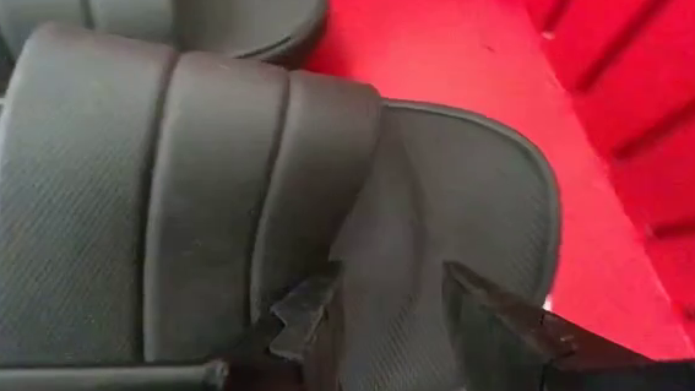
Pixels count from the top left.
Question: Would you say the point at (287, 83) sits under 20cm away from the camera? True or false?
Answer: True

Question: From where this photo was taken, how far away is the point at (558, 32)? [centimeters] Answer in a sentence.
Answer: Measured from the camera, the point at (558, 32) is 16.5cm away.

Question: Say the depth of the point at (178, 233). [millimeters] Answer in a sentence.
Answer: Looking through the camera, the point at (178, 233) is about 83mm away.

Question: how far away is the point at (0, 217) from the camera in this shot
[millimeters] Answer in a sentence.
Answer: In camera coordinates, the point at (0, 217) has a depth of 73mm.

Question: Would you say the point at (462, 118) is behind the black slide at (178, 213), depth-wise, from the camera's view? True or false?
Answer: True

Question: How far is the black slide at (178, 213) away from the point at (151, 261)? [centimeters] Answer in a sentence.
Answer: The distance from the black slide at (178, 213) to the point at (151, 261) is 1.1cm.

